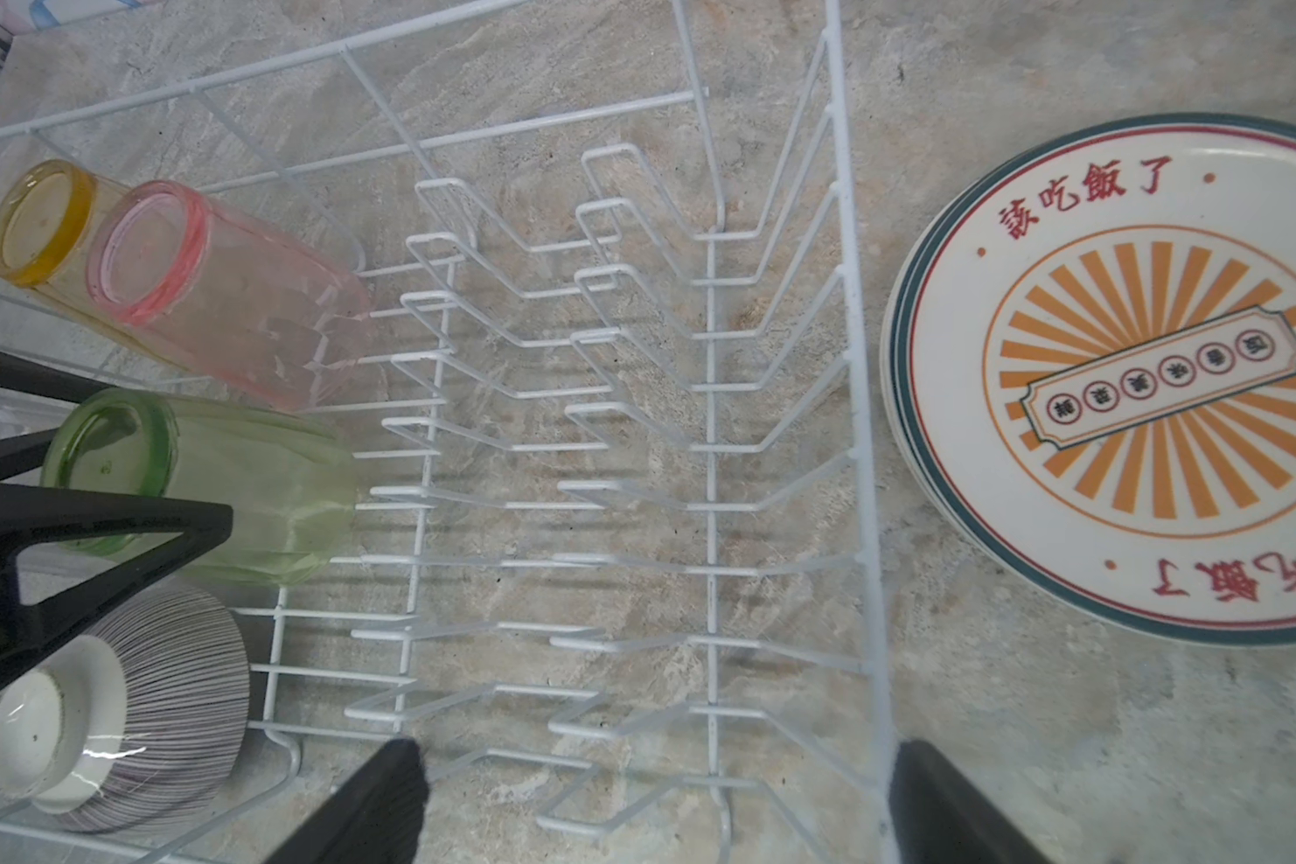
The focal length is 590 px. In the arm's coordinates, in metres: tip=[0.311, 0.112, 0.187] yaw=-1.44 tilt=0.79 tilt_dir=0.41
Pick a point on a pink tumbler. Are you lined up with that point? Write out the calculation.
Pink tumbler: at (255, 311)
Going straight down, the gripper lands at: (760, 677)
Offset right in the image ≈ -0.213 m
Offset up in the image ≈ 0.152 m
Image right, in the arm's axes = (cos(yaw), sin(yaw)) = (cos(-1.44), sin(-1.44)) = (0.130, -0.991)
Image up, in the arm's axes = (-sin(yaw), cos(yaw)) = (0.991, 0.130)
Move = offset right × image right + offset up × image up = -0.213 × (0.130, -0.991) + 0.152 × (0.991, 0.130) = (0.123, 0.231) m
New position = tip + move = (0.311, 0.112) + (0.123, 0.231) = (0.434, 0.343) m
Length of the move = √(0.123² + 0.231²) = 0.262 m
Lined up (within 0.02 m)? 0.262 ≥ 0.02, so no
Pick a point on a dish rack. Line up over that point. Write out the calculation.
Dish rack: at (616, 377)
Going straight down, the gripper lands at: (760, 677)
Offset right in the image ≈ -0.066 m
Offset up in the image ≈ 0.137 m
Image right, in the arm's axes = (cos(yaw), sin(yaw)) = (cos(-1.44), sin(-1.44)) = (0.130, -0.991)
Image up, in the arm's axes = (-sin(yaw), cos(yaw)) = (0.991, 0.130)
Move = offset right × image right + offset up × image up = -0.066 × (0.130, -0.991) + 0.137 × (0.991, 0.130) = (0.127, 0.083) m
New position = tip + move = (0.311, 0.112) + (0.127, 0.083) = (0.438, 0.195) m
Length of the move = √(0.127² + 0.083²) = 0.152 m
Lined up to begin with (within 0.02 m)? 0.152 ≥ 0.02, so no
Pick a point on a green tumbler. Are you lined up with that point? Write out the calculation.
Green tumbler: at (138, 442)
Going straight down, the gripper lands at: (760, 677)
Offset right in the image ≈ -0.223 m
Offset up in the image ≈ 0.086 m
Image right, in the arm's axes = (cos(yaw), sin(yaw)) = (cos(-1.44), sin(-1.44)) = (0.130, -0.991)
Image up, in the arm's axes = (-sin(yaw), cos(yaw)) = (0.991, 0.130)
Move = offset right × image right + offset up × image up = -0.223 × (0.130, -0.991) + 0.086 × (0.991, 0.130) = (0.056, 0.232) m
New position = tip + move = (0.311, 0.112) + (0.056, 0.232) = (0.367, 0.344) m
Length of the move = √(0.056² + 0.232²) = 0.239 m
Lined up (within 0.02 m)? 0.239 ≥ 0.02, so no
